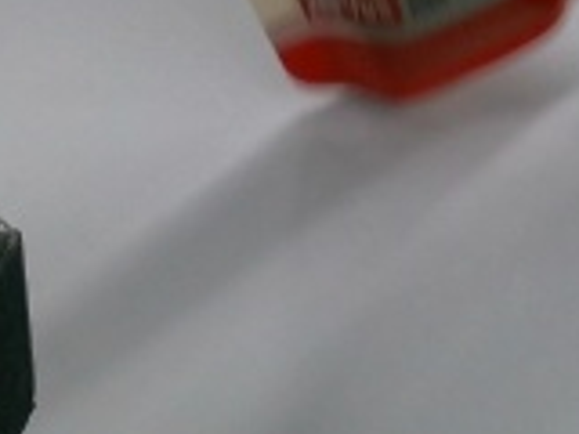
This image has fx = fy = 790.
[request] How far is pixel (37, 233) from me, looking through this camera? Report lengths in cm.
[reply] 18.7 centimetres.
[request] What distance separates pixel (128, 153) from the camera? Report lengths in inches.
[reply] 7.9 inches.
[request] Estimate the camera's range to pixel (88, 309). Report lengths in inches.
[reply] 6.9 inches.
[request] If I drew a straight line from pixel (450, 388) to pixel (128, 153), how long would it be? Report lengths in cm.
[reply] 9.8 centimetres.
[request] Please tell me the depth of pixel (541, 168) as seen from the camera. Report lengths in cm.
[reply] 19.7 centimetres.
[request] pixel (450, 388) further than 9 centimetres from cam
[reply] Yes.
